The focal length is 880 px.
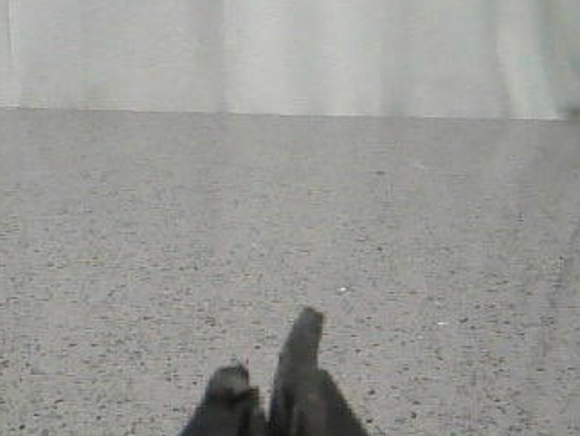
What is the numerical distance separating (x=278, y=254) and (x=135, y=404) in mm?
162

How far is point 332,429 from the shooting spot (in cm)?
9.9

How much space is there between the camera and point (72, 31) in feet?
2.510

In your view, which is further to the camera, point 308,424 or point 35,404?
point 35,404

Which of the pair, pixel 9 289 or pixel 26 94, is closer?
pixel 9 289

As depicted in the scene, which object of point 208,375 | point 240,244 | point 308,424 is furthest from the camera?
point 240,244

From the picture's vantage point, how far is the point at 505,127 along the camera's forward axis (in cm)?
77.4

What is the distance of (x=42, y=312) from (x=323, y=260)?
147 mm

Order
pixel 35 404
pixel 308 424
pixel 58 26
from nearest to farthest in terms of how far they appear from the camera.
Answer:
pixel 308 424, pixel 35 404, pixel 58 26

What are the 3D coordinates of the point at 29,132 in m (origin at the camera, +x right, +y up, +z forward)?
(-0.208, 0.068, 0.706)

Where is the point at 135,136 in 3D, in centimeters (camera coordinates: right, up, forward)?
(-12.4, 6.6, 71.0)

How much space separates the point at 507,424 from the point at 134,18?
1.818 feet

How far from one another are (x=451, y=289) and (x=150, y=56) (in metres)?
0.438

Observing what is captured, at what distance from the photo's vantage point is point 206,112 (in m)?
0.797

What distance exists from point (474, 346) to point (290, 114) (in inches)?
18.17

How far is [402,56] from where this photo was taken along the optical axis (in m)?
0.786

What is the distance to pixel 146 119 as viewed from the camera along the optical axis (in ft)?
2.520

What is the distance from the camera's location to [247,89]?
2.598 ft

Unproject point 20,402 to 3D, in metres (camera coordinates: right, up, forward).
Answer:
(-0.097, -0.067, 0.317)

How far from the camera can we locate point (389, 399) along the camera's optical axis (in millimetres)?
328

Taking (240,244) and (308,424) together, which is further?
(240,244)

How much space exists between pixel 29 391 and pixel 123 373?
0.035m

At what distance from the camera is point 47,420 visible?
1.009ft
